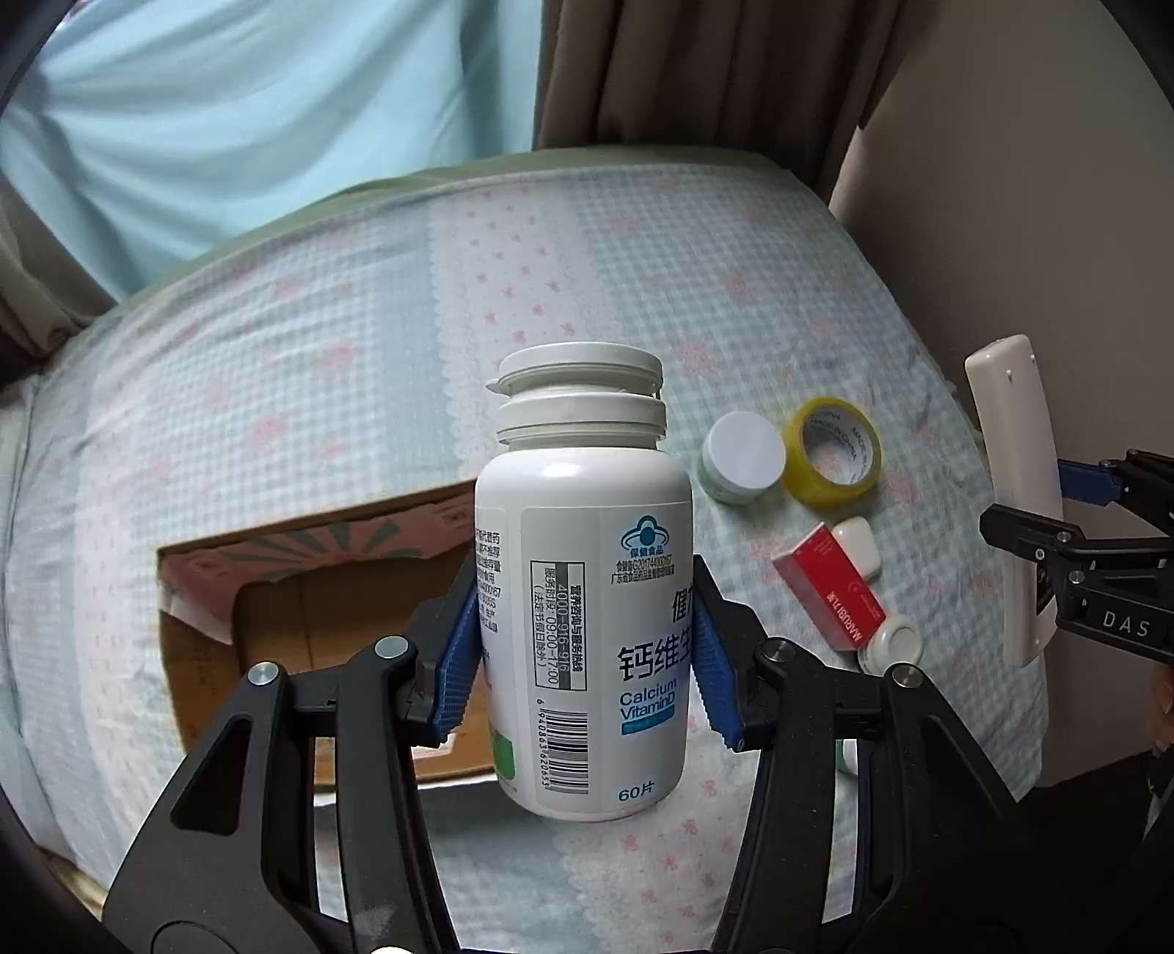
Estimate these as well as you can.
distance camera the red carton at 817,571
33.5cm.
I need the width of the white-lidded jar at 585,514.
Probably around 4.6cm.
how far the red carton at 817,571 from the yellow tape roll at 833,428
Somewhere around 16.9cm.
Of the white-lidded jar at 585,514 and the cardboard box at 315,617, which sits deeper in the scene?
The cardboard box is farther.
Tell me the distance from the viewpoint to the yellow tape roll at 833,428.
Roughly 42.7cm.
